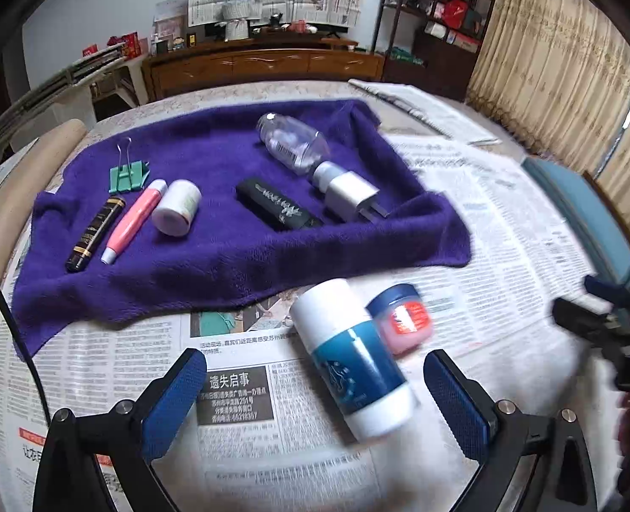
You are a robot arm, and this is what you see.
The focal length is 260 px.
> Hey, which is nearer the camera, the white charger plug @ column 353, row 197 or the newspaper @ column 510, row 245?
the white charger plug
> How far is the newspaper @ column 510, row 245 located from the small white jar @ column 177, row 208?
29.5 centimetres
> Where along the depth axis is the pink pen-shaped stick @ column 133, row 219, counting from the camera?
16.6 centimetres
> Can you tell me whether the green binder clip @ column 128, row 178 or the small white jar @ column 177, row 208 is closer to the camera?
the small white jar
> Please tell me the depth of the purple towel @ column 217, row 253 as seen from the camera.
12.7 centimetres
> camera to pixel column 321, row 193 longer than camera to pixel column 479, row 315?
yes
